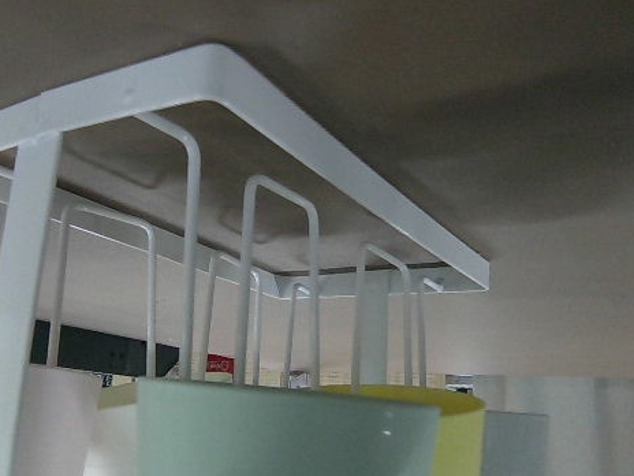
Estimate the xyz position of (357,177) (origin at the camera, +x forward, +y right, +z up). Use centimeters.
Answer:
(20.9, 1.3, 2.0)

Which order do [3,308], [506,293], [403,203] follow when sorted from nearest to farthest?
[3,308], [403,203], [506,293]

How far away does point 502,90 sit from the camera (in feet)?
0.55

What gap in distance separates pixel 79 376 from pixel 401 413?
0.11 m

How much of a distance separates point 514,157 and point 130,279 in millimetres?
299

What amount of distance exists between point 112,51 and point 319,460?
0.11 m

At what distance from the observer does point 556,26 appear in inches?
5.59

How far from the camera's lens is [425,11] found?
0.455ft

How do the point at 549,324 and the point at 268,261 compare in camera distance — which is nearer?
the point at 268,261

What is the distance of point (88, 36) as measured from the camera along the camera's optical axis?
0.498ft

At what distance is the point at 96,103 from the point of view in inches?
6.50

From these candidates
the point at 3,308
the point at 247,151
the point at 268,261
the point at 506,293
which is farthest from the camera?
the point at 506,293

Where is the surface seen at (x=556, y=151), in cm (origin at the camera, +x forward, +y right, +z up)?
(20.2, 7.3, 2.6)

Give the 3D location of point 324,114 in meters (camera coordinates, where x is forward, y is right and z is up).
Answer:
(0.184, 0.002, 0.035)

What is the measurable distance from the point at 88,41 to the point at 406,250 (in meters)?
0.20

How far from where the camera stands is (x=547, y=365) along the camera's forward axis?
0.77 m

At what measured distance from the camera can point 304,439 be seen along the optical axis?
12.4cm

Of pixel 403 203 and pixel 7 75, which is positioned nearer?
pixel 7 75

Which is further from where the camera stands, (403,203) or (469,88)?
(403,203)

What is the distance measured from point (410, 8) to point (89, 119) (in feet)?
0.28

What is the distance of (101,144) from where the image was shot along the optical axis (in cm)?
21.4

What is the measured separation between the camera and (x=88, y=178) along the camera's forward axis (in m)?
0.24

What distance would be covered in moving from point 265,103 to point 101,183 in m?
0.11
